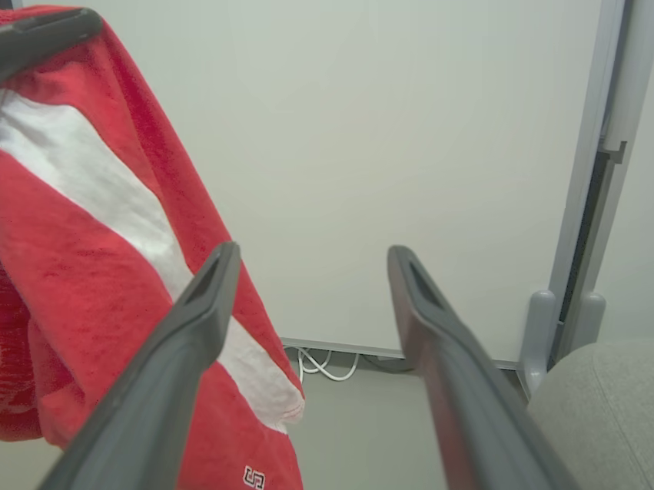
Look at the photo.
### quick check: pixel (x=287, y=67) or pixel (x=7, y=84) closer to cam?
pixel (x=7, y=84)

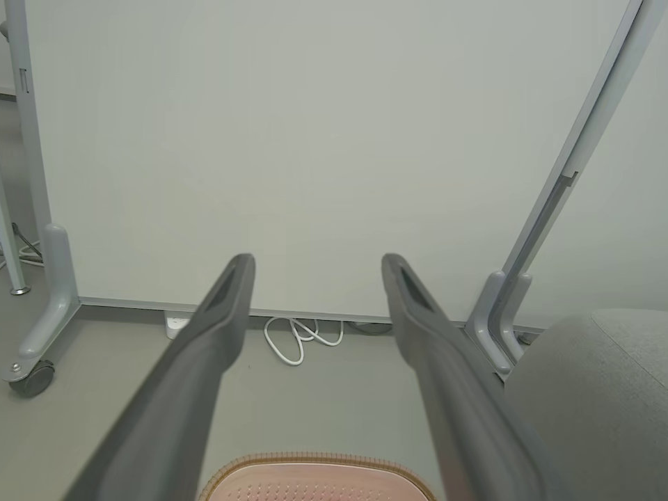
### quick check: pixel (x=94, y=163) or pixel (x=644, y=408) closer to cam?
pixel (x=644, y=408)

